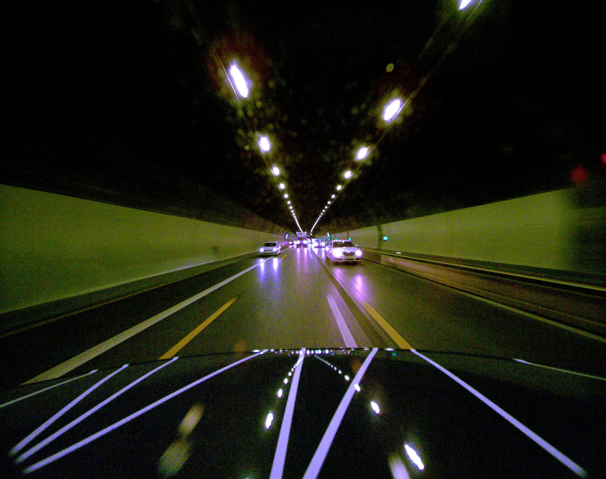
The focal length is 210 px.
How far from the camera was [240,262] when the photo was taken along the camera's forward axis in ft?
54.4

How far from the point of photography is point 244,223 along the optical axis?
23646 millimetres

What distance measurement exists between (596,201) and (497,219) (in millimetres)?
3608

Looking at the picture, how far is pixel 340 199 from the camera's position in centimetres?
3053

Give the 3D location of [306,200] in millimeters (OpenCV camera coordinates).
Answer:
(427, -6926, 35409)

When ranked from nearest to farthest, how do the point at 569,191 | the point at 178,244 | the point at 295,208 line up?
the point at 569,191, the point at 178,244, the point at 295,208

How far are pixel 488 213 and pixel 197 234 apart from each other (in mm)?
16967

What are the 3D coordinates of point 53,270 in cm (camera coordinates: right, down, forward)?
(-713, 80, 605)

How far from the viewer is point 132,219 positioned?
870cm

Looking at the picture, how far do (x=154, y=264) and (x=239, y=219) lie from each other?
11860 mm

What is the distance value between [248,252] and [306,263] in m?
13.8

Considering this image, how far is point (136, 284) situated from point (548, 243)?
16501mm

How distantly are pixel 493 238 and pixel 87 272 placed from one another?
56.5 ft

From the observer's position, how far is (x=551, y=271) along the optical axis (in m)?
8.08

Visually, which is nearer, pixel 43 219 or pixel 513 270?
pixel 43 219

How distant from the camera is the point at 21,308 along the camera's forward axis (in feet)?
17.0

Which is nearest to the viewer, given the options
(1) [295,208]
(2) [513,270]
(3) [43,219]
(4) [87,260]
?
(3) [43,219]

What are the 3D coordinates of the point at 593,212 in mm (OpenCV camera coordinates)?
(9597, -955, 7055)

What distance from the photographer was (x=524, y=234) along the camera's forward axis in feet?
30.5

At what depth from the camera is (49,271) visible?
5963 millimetres

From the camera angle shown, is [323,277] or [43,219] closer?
[43,219]

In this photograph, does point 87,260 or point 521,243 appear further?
point 521,243

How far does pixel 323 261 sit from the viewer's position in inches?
608
